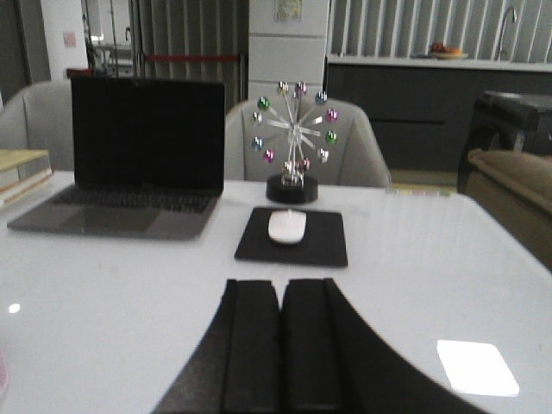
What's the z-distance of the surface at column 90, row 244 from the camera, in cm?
63.5 cm.
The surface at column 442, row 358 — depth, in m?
0.430 m.
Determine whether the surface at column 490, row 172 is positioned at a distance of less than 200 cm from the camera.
Yep.
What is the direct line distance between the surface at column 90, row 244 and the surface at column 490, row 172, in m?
1.390 m.
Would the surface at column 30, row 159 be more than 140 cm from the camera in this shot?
Nope.
